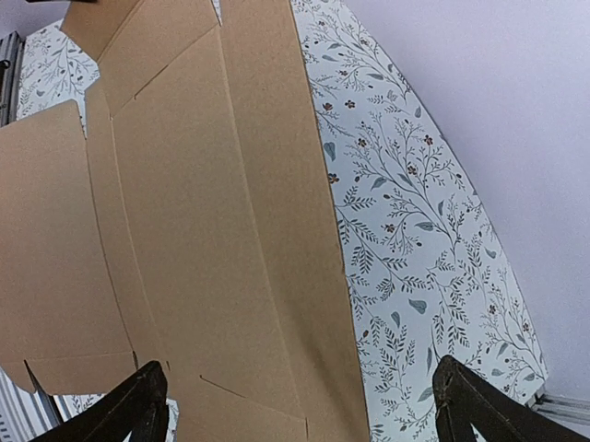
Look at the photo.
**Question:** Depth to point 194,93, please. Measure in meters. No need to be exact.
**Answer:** 0.17 m

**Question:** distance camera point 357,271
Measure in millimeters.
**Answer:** 408 mm

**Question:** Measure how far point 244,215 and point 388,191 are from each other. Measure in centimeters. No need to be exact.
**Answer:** 33 cm

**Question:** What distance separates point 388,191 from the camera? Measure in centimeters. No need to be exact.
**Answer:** 45 cm

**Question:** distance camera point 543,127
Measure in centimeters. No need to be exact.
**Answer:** 31 cm

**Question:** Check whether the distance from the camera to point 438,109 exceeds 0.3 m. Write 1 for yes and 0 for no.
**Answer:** 1

